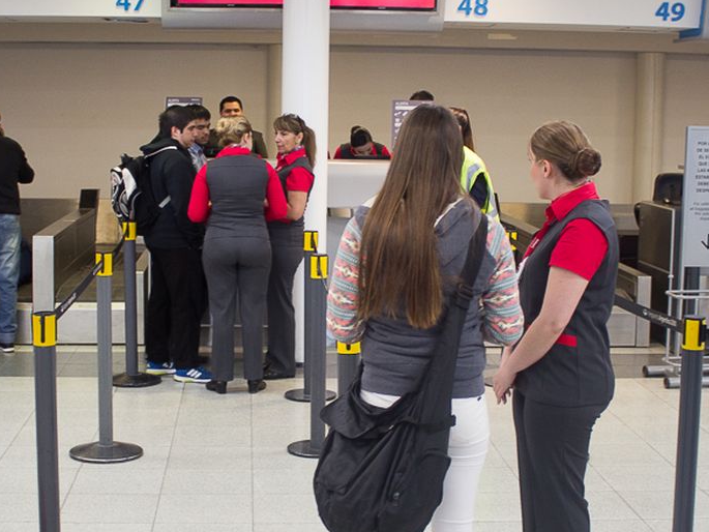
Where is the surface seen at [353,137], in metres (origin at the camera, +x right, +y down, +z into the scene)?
(-0.01, -1.08, 9.97)

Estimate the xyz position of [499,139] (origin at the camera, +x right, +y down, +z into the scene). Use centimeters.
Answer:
(154, -135, 1271)

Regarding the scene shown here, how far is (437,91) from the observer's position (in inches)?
501

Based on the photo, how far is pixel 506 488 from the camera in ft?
18.3

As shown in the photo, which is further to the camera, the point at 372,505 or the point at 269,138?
the point at 269,138

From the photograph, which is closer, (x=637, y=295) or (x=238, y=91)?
(x=637, y=295)

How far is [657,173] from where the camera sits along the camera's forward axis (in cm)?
1281

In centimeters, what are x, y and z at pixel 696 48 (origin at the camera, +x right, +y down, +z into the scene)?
(346, -221, 1219)

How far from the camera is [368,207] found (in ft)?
10.4

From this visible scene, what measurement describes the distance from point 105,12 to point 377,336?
5443 millimetres

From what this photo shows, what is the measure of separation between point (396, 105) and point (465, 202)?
5.56 m

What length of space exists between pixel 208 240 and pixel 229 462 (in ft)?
5.45

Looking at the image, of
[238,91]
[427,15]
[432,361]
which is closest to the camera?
[432,361]

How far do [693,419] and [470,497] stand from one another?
1.38 meters

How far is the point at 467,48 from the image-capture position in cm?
1255

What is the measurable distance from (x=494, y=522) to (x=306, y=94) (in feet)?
12.0

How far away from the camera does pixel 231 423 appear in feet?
21.6

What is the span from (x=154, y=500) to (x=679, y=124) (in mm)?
9161

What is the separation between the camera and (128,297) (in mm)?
7386

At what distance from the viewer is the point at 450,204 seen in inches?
124

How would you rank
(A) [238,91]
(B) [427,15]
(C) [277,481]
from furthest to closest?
1. (A) [238,91]
2. (B) [427,15]
3. (C) [277,481]

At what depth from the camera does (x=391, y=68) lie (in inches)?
494

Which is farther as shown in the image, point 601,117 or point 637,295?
point 601,117
